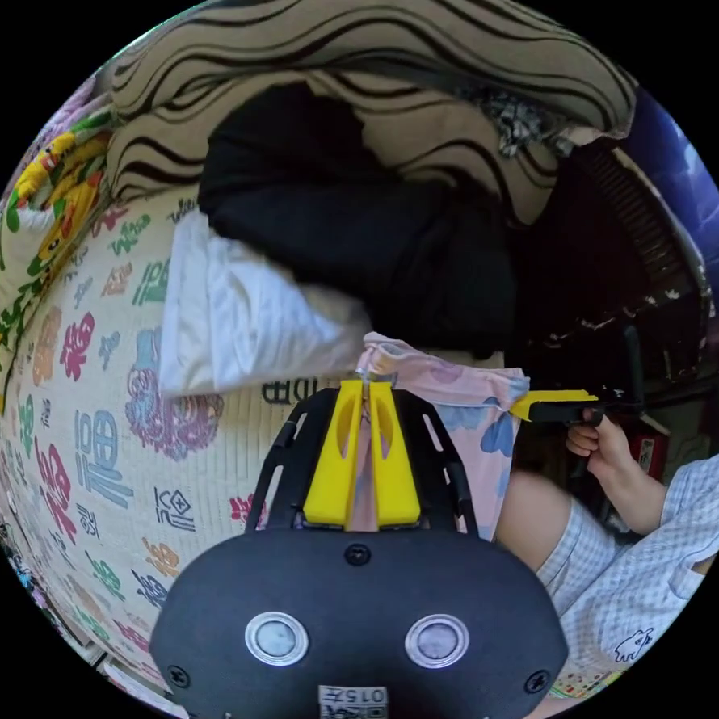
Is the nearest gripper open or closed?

Closed, or nearly closed

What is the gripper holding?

It is holding the edge of a pink patterned cloth.

The spot at [274, 422] further away than the white folded garment at pixel [232, 319]?

yes

How far away from the viewer does the black garment at pixel [353, 224] sit? Measure in centimetres.

17.7 cm

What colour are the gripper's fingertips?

Yellow

